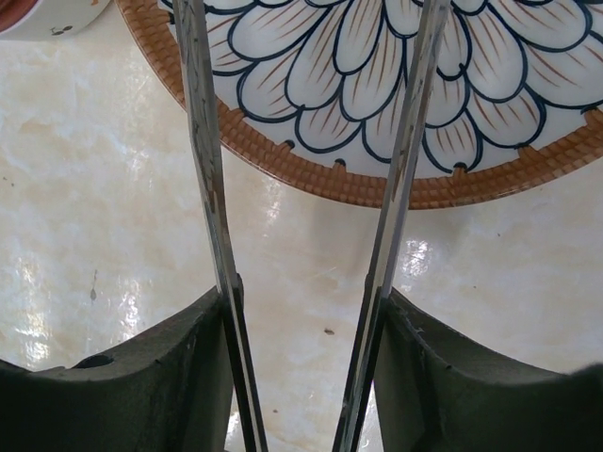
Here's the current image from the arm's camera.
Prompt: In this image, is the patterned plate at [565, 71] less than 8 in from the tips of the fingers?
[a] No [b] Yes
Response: [b]

